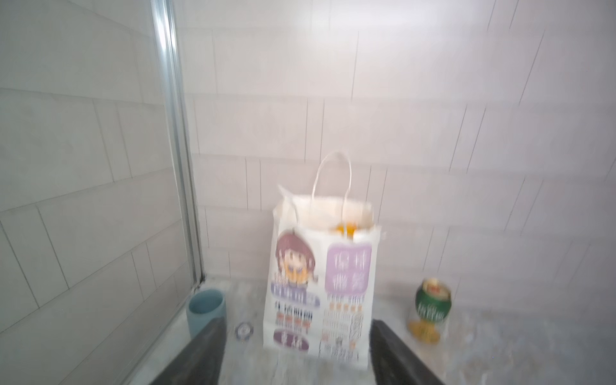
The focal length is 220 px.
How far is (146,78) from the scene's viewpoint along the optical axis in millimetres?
417

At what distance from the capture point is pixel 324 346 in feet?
1.297

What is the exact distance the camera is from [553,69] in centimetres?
42.0

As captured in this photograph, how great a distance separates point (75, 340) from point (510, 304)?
936 millimetres

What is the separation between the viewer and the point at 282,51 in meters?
0.467

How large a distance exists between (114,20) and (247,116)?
0.851ft

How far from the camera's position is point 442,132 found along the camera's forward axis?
0.479 metres

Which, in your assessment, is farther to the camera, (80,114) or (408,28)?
(408,28)

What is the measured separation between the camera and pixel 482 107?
45.5cm

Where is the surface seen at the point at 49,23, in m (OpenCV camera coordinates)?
(-0.316, -0.217, 0.275)

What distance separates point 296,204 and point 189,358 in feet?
1.344

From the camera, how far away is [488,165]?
1.603 ft

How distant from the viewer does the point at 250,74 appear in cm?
49.0

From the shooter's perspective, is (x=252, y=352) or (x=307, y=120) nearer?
(x=252, y=352)

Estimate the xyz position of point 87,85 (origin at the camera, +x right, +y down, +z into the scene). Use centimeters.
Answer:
(-31.2, -16.7, 32.0)

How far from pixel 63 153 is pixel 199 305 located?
34.1cm

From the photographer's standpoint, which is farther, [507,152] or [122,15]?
[507,152]
